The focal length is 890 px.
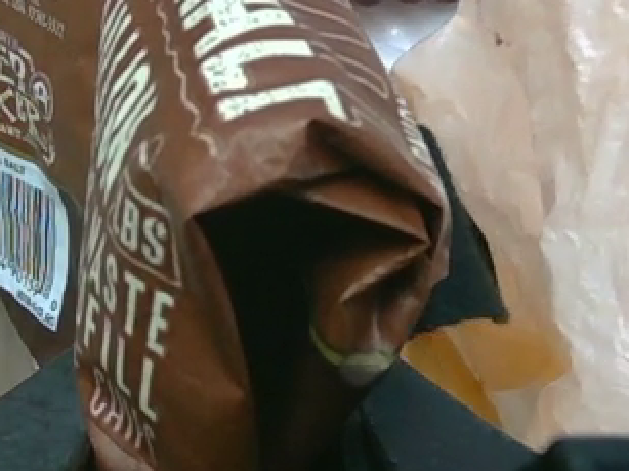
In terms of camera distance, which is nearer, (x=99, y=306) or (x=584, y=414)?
(x=99, y=306)

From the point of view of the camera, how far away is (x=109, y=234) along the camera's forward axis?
80 mm

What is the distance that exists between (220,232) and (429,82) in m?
0.261

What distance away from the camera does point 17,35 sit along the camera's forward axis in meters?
0.158

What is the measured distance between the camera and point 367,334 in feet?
0.241

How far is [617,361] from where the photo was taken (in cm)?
19.4

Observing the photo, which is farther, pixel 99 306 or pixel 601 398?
pixel 601 398

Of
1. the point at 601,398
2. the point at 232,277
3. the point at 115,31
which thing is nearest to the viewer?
the point at 232,277

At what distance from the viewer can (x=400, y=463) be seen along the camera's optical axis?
0.245 ft

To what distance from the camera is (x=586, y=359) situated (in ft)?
0.640

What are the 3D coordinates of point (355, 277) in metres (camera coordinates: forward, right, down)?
(0.071, 0.003, 0.003)

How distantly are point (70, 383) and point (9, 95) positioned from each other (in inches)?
3.50

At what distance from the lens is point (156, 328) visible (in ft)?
0.240

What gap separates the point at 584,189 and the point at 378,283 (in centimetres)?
12.7

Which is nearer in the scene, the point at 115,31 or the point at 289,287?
the point at 289,287

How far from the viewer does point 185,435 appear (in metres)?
0.074

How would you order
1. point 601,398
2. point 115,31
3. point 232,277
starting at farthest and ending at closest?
point 601,398, point 115,31, point 232,277

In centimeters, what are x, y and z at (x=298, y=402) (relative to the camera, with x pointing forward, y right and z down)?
(7.6, -0.2, 1.4)

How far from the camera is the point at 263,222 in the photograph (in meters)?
0.069

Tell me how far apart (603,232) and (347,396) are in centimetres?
12.9

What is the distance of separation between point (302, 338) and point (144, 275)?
0.046ft

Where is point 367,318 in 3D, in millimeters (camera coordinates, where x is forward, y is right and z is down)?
(74, 4, 7)
